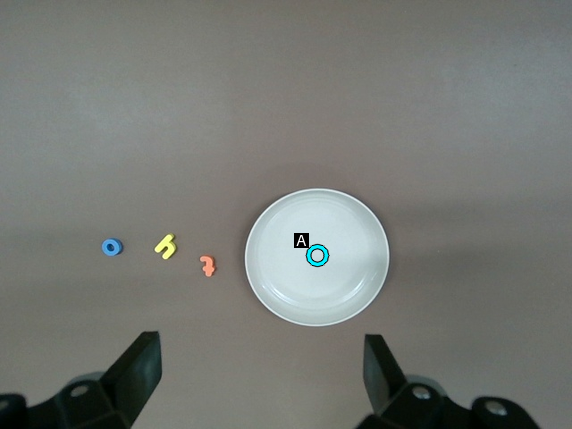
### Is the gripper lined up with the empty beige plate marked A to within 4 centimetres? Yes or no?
no

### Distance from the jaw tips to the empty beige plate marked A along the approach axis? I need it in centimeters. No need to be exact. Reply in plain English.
Along the gripper's pointing direction, the empty beige plate marked A lies ahead of the fingertips by 33 centimetres.

